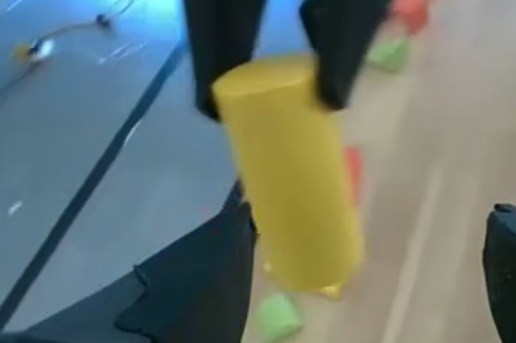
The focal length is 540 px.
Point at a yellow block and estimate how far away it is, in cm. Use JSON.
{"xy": [282, 128], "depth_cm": 13.5}
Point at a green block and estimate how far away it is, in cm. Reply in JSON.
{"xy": [277, 314], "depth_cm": 44.9}
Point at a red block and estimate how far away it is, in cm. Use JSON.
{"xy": [410, 4], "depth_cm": 64.0}
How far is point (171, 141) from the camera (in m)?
1.907
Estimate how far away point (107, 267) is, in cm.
161.8
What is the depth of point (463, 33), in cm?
62.4
